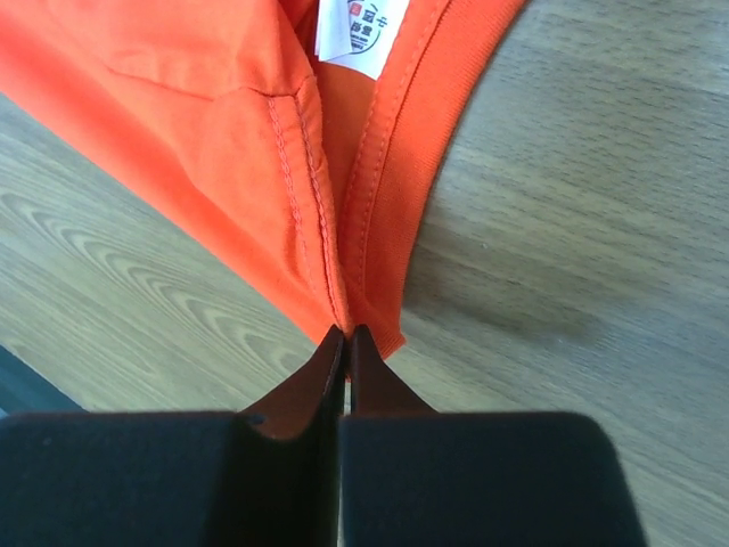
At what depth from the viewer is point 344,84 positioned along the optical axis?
0.479 feet

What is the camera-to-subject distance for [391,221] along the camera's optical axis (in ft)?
0.516

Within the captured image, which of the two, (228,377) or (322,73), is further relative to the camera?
(228,377)

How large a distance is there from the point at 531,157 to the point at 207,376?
21.9 centimetres

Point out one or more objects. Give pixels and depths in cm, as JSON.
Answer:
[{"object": "white tag", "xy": [361, 26], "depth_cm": 13.5}, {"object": "t-shirt", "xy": [193, 104], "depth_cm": 16.4}]

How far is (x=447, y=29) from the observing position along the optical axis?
0.126 metres

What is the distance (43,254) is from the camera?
30.6 centimetres

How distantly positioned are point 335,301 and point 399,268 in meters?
0.028

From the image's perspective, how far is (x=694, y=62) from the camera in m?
0.105

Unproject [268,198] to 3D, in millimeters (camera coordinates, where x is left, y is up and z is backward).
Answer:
(34, 27, -154)

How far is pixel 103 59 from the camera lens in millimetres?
176

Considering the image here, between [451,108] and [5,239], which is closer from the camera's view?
[451,108]

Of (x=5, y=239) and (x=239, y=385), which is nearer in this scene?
(x=239, y=385)

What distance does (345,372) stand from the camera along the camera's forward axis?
10.3cm

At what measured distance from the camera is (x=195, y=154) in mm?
164

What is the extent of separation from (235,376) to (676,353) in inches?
8.20

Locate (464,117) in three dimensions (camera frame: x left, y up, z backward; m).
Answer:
(-0.029, 0.048, -0.136)

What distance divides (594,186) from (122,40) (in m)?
0.171
